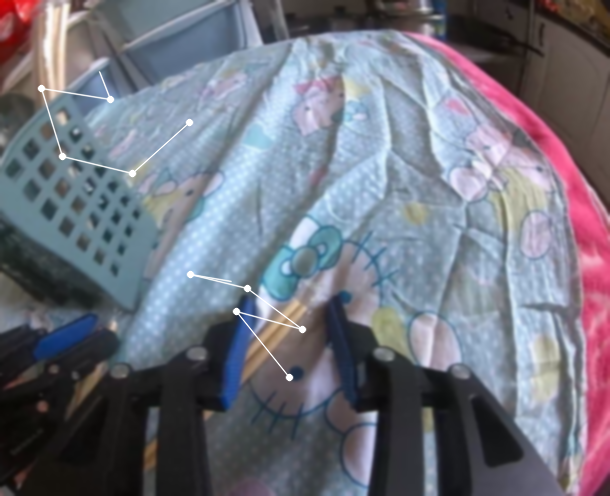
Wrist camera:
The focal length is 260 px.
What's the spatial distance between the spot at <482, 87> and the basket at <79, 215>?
approximately 372 mm
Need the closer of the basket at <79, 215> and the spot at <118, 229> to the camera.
the basket at <79, 215>
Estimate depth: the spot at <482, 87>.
approximately 202 mm
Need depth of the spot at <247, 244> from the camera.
approximately 145 mm
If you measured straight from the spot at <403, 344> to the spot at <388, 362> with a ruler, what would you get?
approximately 35 mm
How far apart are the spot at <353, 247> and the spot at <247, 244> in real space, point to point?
approximately 59 mm
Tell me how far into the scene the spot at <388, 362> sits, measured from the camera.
approximately 73 mm
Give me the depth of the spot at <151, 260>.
approximately 156 mm
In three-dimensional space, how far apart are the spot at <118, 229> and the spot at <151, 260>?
approximately 34 mm
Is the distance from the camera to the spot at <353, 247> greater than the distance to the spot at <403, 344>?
yep
